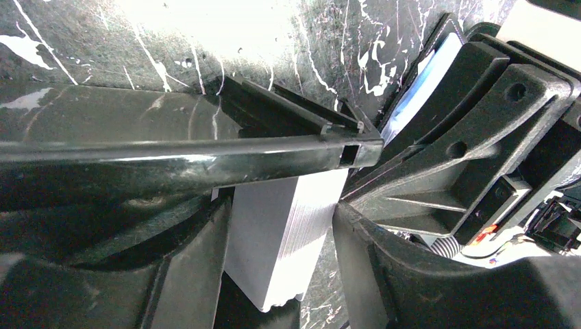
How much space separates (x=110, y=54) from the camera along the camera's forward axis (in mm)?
107

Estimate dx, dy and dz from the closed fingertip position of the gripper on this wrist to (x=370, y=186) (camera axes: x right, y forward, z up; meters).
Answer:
(0.049, 0.013, 0.007)

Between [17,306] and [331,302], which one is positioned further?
[331,302]

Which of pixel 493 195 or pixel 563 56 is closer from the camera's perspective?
pixel 563 56

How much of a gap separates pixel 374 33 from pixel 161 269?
17.3 cm

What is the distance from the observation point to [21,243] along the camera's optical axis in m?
0.116

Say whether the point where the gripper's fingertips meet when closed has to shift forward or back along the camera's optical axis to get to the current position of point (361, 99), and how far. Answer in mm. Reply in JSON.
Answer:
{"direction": "forward", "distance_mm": 50}

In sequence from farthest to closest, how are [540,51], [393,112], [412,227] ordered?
[393,112] → [412,227] → [540,51]

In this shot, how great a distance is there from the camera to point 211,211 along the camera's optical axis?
0.390ft

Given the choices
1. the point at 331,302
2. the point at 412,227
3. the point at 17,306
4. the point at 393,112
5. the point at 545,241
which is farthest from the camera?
the point at 545,241

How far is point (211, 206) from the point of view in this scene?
0.126m

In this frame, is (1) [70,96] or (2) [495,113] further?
(2) [495,113]

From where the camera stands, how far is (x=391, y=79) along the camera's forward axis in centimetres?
20.9

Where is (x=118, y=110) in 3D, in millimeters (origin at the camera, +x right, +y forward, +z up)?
(-50, 87, 17)

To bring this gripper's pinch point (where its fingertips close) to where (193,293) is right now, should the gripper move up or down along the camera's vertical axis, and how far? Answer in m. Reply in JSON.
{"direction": "down", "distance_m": 0.021}

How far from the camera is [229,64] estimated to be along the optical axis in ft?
0.443

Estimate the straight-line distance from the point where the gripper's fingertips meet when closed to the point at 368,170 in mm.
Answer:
56

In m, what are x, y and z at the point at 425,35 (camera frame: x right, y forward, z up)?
(0.100, 0.208, 0.093)

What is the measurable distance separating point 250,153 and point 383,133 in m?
0.171

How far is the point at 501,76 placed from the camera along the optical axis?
0.447ft

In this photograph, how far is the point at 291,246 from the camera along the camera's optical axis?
0.131 metres

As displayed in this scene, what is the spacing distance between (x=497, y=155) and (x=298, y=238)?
104 millimetres

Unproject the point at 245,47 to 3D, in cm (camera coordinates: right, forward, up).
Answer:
(-1.8, 13.6, 5.5)

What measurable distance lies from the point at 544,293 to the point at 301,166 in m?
0.062

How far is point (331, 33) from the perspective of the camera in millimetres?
160

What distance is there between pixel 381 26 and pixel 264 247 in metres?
0.146

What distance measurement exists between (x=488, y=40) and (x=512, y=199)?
3.17 inches
